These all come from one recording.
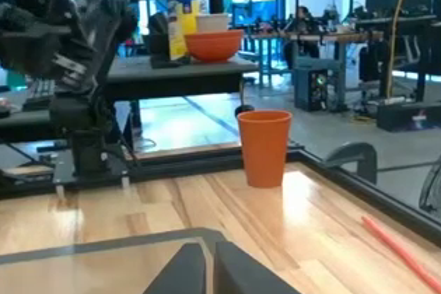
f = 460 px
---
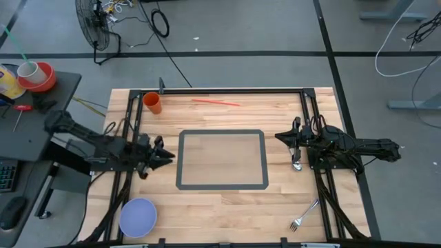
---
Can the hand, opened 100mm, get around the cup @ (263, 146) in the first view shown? Yes
